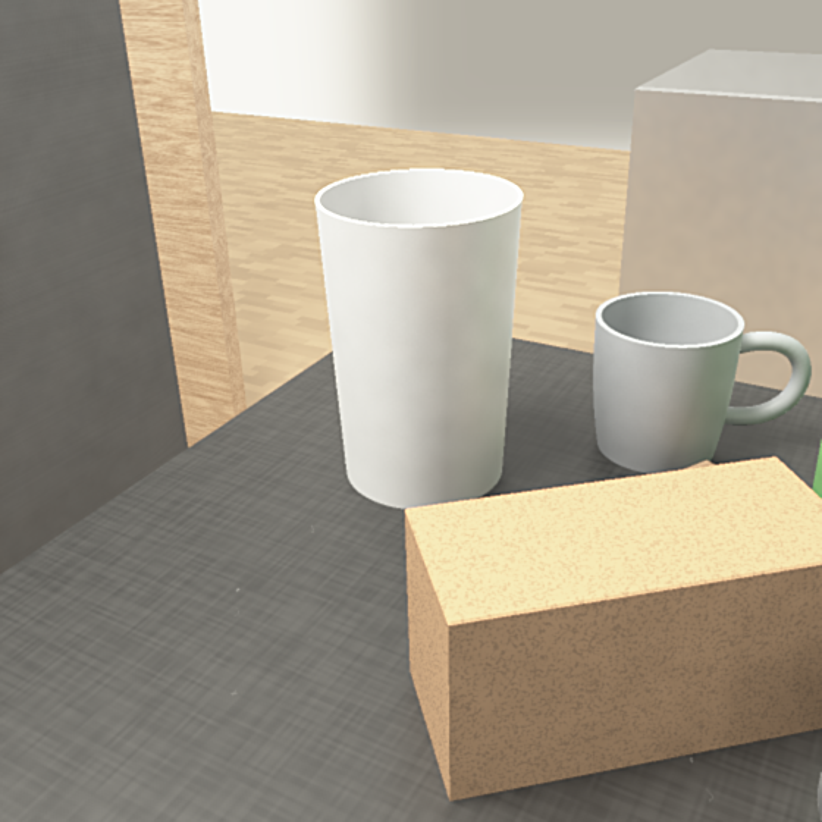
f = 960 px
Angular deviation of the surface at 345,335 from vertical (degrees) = 3
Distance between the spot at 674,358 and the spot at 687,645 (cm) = 18.9
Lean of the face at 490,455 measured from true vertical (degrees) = 3
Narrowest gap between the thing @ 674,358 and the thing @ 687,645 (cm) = 10.7
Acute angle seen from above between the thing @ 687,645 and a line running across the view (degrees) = 12
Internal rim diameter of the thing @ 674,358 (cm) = 6.9
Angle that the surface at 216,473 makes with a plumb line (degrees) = 90
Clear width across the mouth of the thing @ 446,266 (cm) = 9.4
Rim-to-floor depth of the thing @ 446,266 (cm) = 14.1
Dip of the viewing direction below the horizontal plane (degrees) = 28
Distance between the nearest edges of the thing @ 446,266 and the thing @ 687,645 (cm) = 10.6
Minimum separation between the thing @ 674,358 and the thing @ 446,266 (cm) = 4.7
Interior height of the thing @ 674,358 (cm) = 7.1
